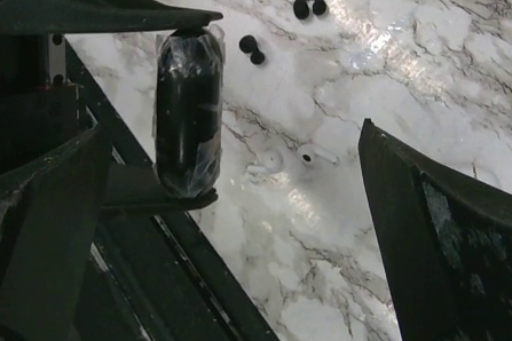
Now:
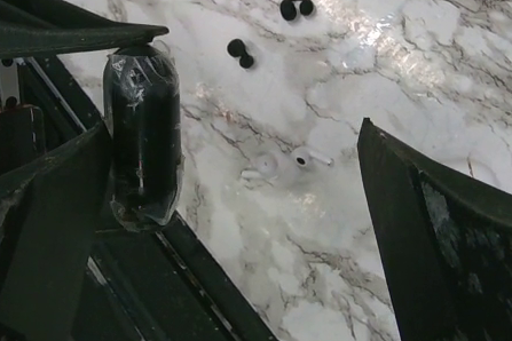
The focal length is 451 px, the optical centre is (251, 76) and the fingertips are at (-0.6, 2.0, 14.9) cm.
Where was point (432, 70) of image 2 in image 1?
[441, 74]
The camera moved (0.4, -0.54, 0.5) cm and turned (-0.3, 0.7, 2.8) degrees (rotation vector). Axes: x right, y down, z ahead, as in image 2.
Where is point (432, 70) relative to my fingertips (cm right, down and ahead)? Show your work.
Same point in image 1: (441, 74)
Lens distortion: small
Corrected for the turn = (441, 74) rotated by (0.3, -0.7, -2.8) degrees = (434, 63)
Parallax in y = 63 - 70 = -7 px, too small to triangulate
Estimated depth: about 32.8 cm
Right of the camera = (x - centre x) * depth / focal length = (432 - 251) * 32.8 / 451 = 13.2 cm
Down from the camera = (y - centre y) * depth / focal length = (70 - 76) * 32.8 / 451 = -0.4 cm
Offset = (right, down, depth) - fingertips = (13.2, -0.4, 32.8) - (-0.6, 2.0, 14.9) = (13.8, -2.4, 17.9) cm
Between the fingers? no
